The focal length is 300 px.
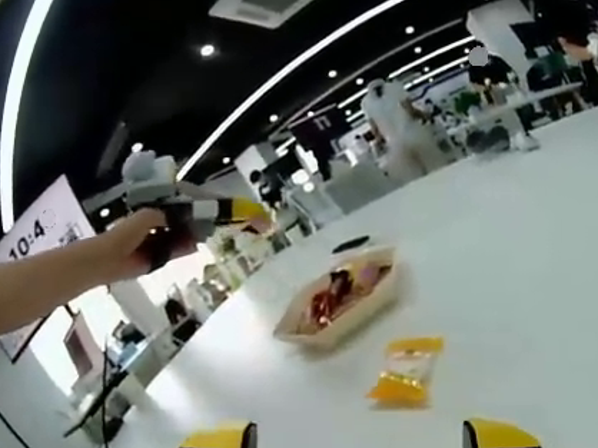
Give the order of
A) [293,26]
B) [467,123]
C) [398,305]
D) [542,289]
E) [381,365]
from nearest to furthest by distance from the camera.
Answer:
[542,289]
[381,365]
[398,305]
[467,123]
[293,26]

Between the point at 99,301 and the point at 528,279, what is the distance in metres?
5.177

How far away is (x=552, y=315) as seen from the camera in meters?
0.161

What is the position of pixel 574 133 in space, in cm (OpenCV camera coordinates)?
(65.8, -27.9, 50.7)

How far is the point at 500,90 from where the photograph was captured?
2826 mm

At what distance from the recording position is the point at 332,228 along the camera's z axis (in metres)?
1.170

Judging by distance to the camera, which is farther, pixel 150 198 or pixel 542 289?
pixel 150 198

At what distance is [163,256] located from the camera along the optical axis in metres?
0.372

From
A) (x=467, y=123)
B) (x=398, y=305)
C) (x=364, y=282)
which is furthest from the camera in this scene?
(x=467, y=123)

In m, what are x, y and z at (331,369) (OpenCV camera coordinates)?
(0.031, 0.155, 0.297)

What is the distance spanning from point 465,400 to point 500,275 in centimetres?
15.3

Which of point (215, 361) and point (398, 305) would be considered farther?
point (215, 361)

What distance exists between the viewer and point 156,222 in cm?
34.2

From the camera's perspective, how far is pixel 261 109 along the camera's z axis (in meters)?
5.421

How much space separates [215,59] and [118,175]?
7.365 ft

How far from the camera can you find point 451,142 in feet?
7.891

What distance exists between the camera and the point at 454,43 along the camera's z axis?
16.146 feet

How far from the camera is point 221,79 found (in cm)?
369.6

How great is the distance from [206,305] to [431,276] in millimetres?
4480

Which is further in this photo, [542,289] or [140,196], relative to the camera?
[140,196]

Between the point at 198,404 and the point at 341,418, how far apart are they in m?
0.330

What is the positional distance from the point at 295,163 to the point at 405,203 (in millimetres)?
3809

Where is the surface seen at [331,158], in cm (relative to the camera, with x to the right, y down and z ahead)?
(29.1, -64.2, 288.9)
